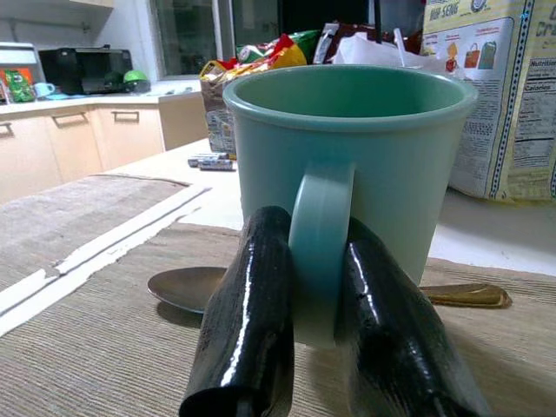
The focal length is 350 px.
Prompt: When you look at this photo, can you tell me which of the two, the surface at (304, 394) or the surface at (189, 347), is positioned farther away from the camera that took it?
Response: the surface at (189, 347)

Prompt: How far is it from the surface at (276, 48) over to the surface at (189, 347)? [cm] No need to be exact.
Response: 41 cm

Prompt: Could you work out the distance between the surface at (304, 394) and the surface at (52, 319)? [cm] No need to be exact.
Response: 14 cm

